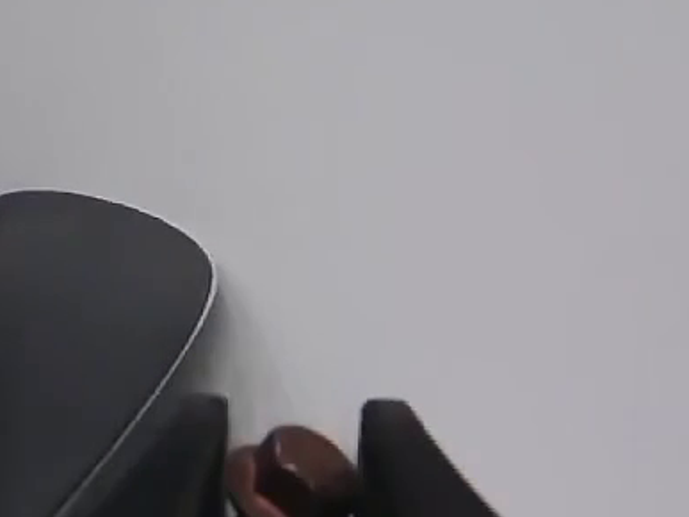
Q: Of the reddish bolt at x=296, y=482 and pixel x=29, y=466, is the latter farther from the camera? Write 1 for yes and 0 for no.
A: 1
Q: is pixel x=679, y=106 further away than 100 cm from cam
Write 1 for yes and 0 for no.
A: 0
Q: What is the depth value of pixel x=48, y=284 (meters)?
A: around 1.085 m
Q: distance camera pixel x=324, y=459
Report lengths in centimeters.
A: around 12.3 cm
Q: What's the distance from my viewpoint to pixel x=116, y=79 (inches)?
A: around 44.8 in
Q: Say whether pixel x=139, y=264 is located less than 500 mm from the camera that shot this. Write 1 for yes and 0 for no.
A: 0
